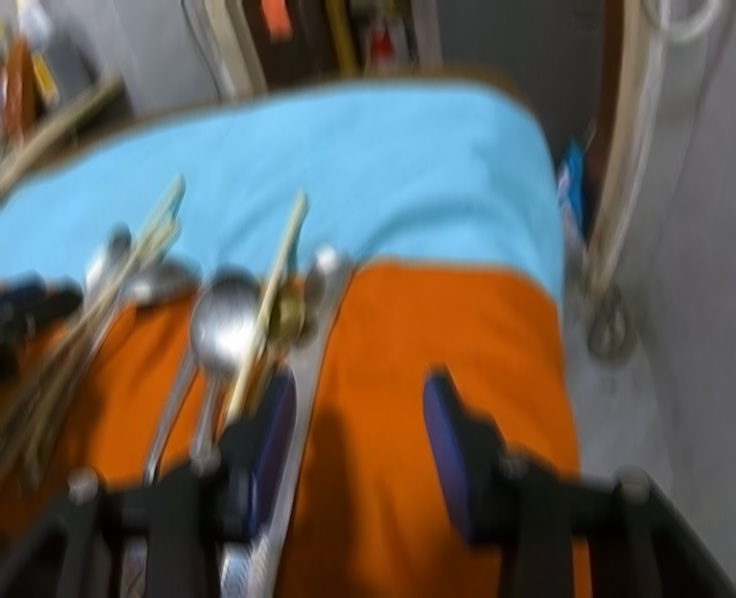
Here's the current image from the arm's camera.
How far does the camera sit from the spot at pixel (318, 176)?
22.2 cm

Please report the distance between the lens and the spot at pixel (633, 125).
61.8 cm

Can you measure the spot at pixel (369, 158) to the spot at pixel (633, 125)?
68.4 cm

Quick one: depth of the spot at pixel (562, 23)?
77.6 cm

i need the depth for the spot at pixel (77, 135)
59.7 cm

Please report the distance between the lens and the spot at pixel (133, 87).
62.3 cm

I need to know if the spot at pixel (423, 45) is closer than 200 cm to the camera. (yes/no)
yes

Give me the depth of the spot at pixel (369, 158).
22.2 cm

